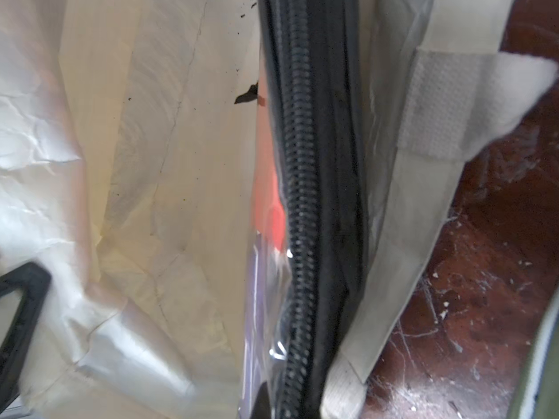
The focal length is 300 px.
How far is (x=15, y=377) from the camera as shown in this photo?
17.1 centimetres

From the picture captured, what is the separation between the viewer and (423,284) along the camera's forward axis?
6.80 inches

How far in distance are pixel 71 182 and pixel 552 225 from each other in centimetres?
25.4

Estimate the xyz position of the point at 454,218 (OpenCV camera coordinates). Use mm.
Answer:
(97, 5, 165)

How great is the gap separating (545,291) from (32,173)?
0.270 m

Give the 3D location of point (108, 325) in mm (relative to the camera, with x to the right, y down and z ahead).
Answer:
(-108, 69, 186)

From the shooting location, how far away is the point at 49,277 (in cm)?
18.0

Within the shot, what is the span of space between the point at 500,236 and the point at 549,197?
2.5 centimetres

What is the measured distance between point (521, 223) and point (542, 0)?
101mm

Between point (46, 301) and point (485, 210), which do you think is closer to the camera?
point (485, 210)

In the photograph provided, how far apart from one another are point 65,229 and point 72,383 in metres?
0.088

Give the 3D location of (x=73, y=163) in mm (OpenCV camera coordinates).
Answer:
(-123, -25, 182)

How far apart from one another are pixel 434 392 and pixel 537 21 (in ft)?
0.607

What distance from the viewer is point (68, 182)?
18.1cm

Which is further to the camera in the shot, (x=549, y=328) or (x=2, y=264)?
(x=2, y=264)

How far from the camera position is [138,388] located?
0.610 ft

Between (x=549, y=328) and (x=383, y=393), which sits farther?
(x=383, y=393)

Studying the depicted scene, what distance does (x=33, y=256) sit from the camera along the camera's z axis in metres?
0.178

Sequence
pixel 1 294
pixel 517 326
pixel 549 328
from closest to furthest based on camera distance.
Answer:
pixel 549 328 < pixel 517 326 < pixel 1 294

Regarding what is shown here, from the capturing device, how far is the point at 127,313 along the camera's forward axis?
19.1 cm

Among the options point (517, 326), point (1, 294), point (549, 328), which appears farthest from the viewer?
point (1, 294)

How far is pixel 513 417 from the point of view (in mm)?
126

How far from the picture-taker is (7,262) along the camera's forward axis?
175 mm
